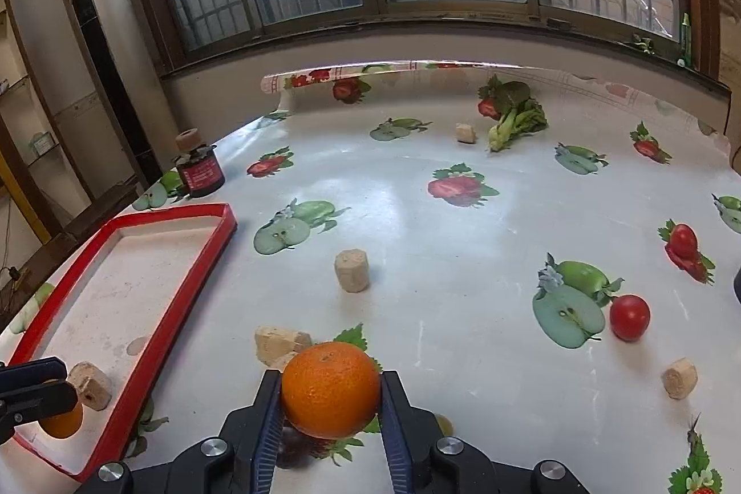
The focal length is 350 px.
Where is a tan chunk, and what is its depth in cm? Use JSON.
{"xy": [352, 269], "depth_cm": 25.1}
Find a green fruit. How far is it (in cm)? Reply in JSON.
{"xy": [568, 315], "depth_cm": 20.9}
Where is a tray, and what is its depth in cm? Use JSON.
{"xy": [134, 284], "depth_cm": 33.8}
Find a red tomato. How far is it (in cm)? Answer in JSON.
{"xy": [628, 315], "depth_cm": 17.1}
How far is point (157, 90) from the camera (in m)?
1.614
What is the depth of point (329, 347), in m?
0.119
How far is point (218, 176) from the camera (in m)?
0.455
